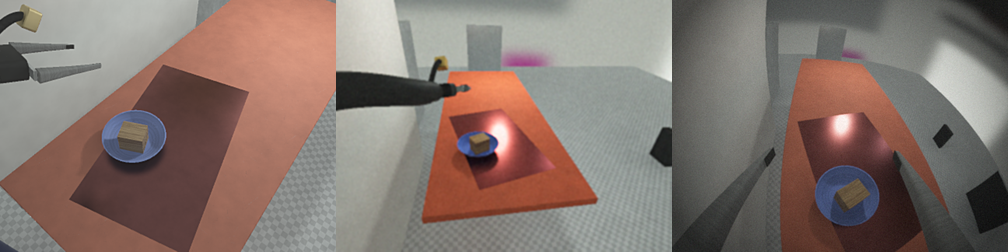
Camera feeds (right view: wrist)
1. What's the camera's distance to the block at pixel (851, 195) (inches)?
11.3 inches
2. Tell me the distance from the viewpoint to the bowl at pixel (837, 182). Give it in inches.
14.3 inches
3. Next: the spot at pixel (808, 235) or the spot at pixel (937, 161), which is closer to the camera?
The spot at pixel (808, 235)
4. Is the spot at pixel (779, 115) further back in the scene than the spot at pixel (713, 168)? Return a boolean.
True
5. How far off is the spot at pixel (863, 205) from whoever took this picture (inches)?
12.7 inches
6. Depth reading at the spot at pixel (872, 189) (inches)?
13.5 inches
7. The spot at pixel (727, 24) — depth (inches)?
13.2 inches
